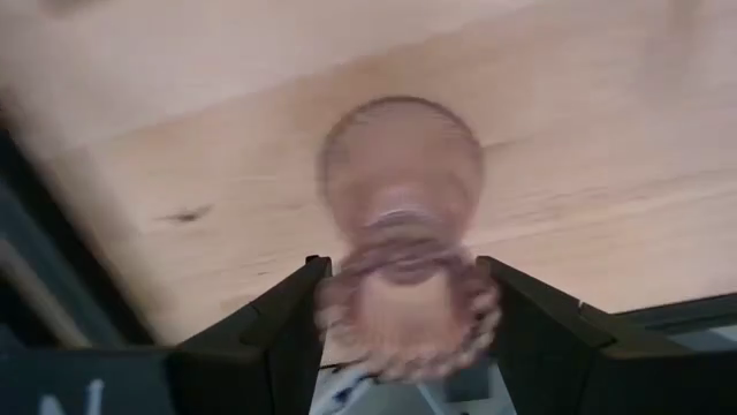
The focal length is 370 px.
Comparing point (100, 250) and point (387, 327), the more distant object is point (100, 250).
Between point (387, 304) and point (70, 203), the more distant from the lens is point (70, 203).
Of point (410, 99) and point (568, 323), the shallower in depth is point (568, 323).
